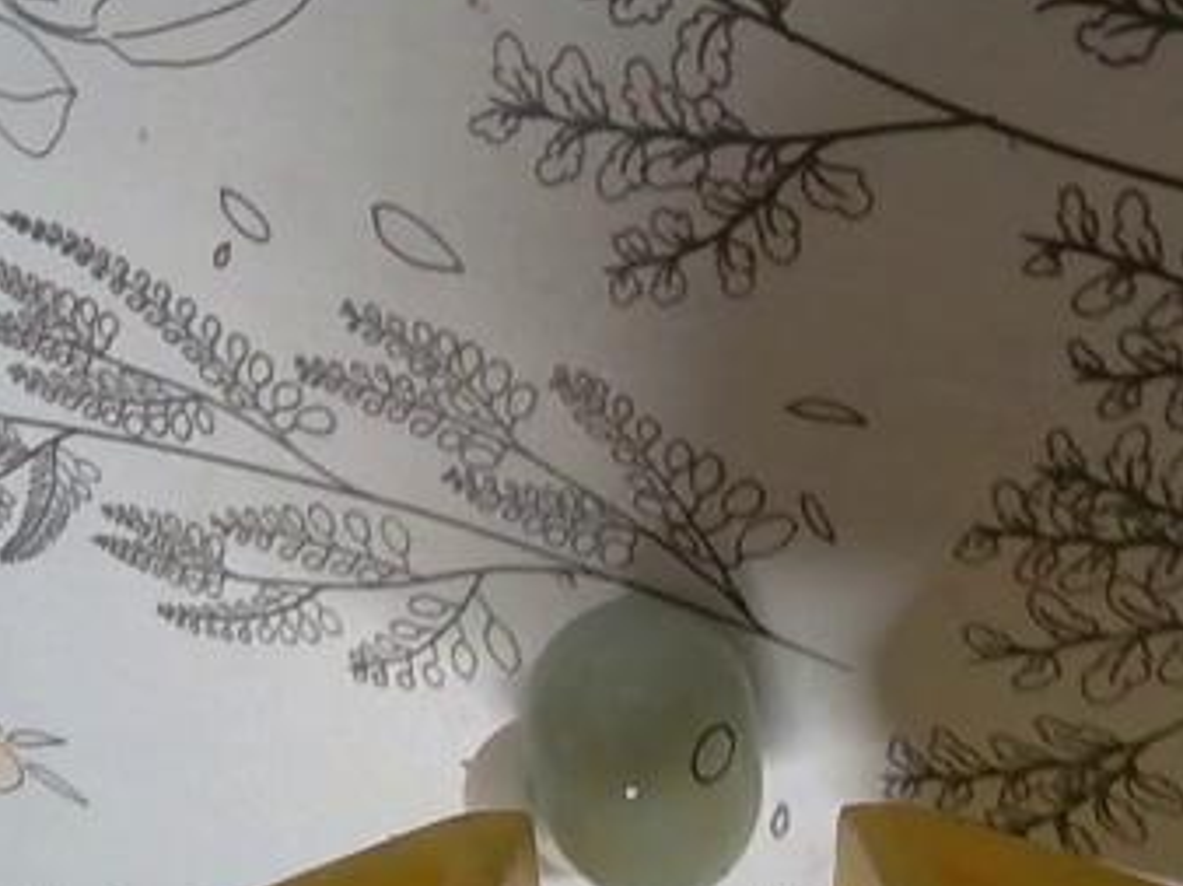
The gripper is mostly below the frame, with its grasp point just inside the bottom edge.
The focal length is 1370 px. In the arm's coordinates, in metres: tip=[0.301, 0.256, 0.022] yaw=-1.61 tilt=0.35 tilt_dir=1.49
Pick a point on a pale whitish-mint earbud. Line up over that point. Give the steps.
Pale whitish-mint earbud: pixel (642, 751)
Where the gripper would land: (689, 870)
Offset right in the image ≈ -0.003 m
Offset up in the image ≈ 0.010 m
Image right, in the arm's axes = (cos(yaw), sin(yaw)) = (cos(-1.61), sin(-1.61)) = (-0.039, -0.999)
Image up, in the arm's axes = (-sin(yaw), cos(yaw)) = (0.999, -0.039)
Move = offset right × image right + offset up × image up = -0.003 × (-0.039, -0.999) + 0.010 × (0.999, -0.039) = (0.010, 0.003) m
Target = tip + move = (0.301, 0.256) + (0.010, 0.003) = (0.311, 0.259) m
Distance to move = √(0.010² + 0.003²) = 0.010 m
Lined up to begin with (within 0.02 m)? 0.010 < 0.02, so yes
